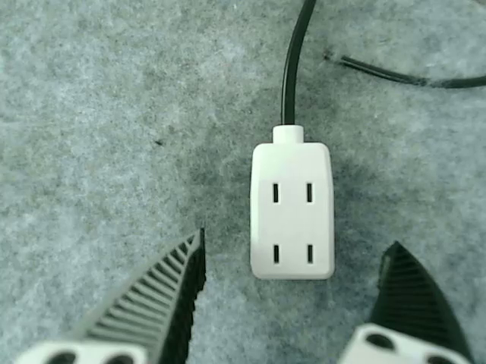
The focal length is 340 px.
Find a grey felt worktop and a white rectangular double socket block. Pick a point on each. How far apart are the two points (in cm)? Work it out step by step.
Grey felt worktop: at (114, 114), depth ≈ 14.5 cm
White rectangular double socket block: at (293, 189), depth ≈ 11.5 cm
Offset across the image ≈ 7.7 cm
Depth offset = 14.5 − 11.5 = 3.0 cm
Total distance = √(offset across the image² + depth offset²) = √(7.7² + 3.0²) = 8.3 cm
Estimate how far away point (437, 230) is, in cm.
13.9
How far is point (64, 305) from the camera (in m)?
0.145
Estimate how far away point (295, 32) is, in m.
0.136
